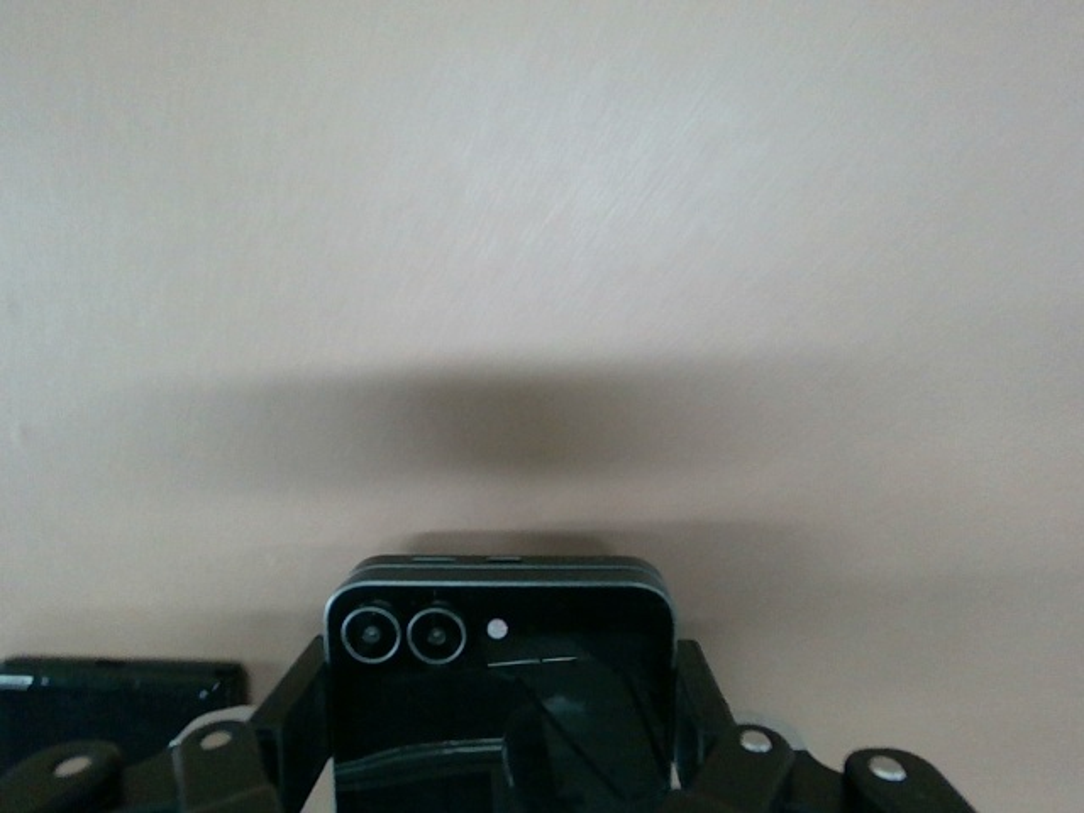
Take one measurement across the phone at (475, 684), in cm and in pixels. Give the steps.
Physical span ≈ 7.1 cm
Opposite edges: (329, 684), (673, 684)
Span in pixels = 673 - 329 = 344 px
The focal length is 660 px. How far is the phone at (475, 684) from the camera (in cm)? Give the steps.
Depth = focal length * physical span / span in pixels = 660 * 7.1 / 344 = 13.6 cm
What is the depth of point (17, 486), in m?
0.176
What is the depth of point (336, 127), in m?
0.159
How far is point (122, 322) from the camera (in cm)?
16.7
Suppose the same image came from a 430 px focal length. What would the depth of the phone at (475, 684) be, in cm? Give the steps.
Depth = focal length * physical span / span in pixels = 430 * 7.1 / 344 = 8.9 cm
